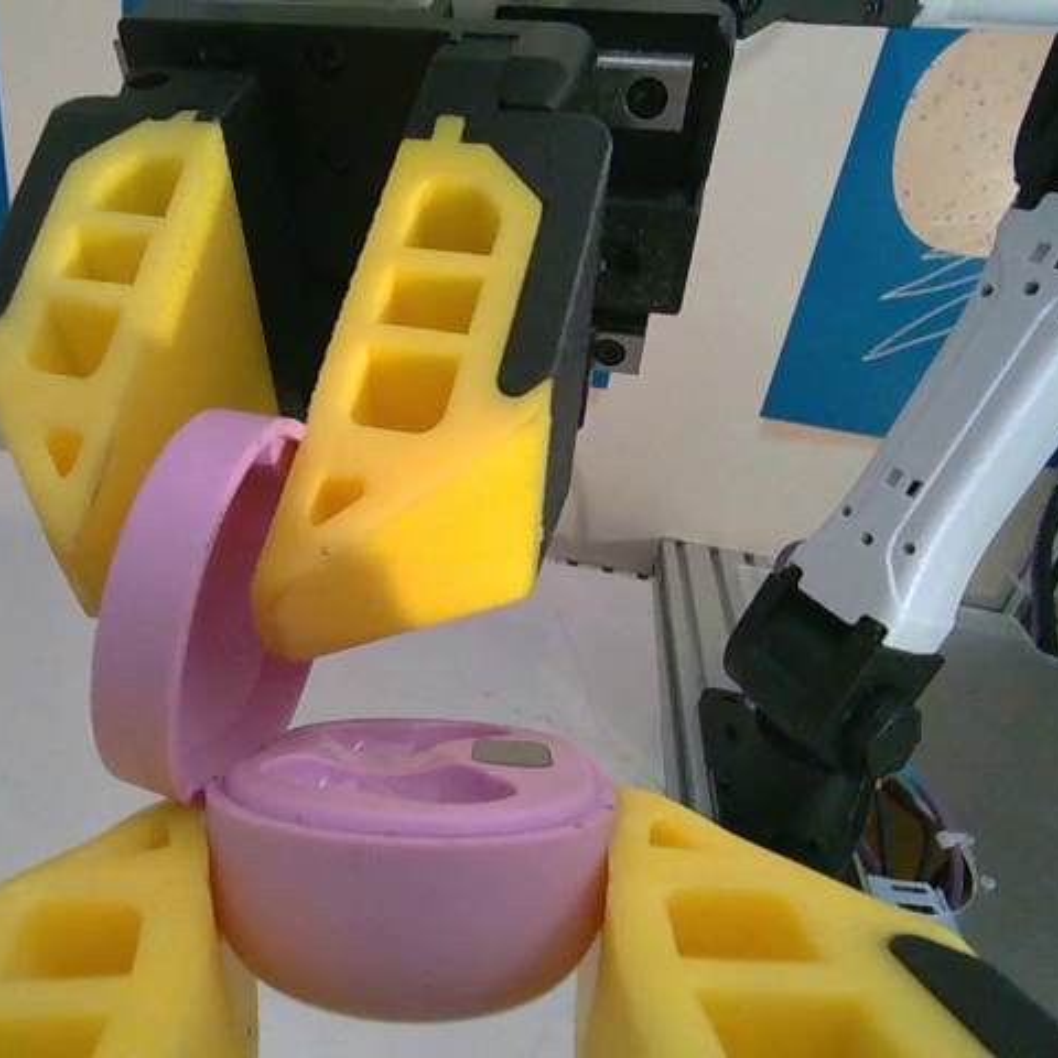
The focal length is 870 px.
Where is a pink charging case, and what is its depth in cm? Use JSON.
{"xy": [408, 869], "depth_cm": 6.5}
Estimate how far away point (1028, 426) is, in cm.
35.3
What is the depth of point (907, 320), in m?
0.638
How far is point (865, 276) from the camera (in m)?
0.629
